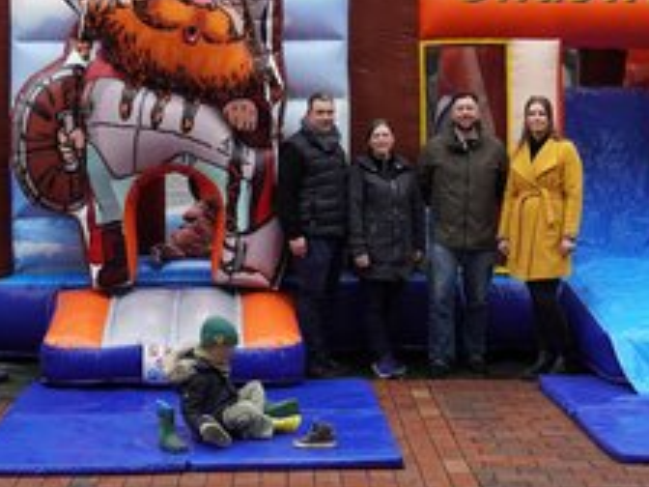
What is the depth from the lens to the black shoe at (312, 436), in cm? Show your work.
Edges: (293, 440), (336, 440)
True size across the view ≈ 18.0 cm
Size in the image = 336 − 293 = 43 px
Focal length ≈ 1340 px
Distance = focal length × true size ÷ size in the image = 1340 × 18.0 ÷ 43 = 560.9 cm
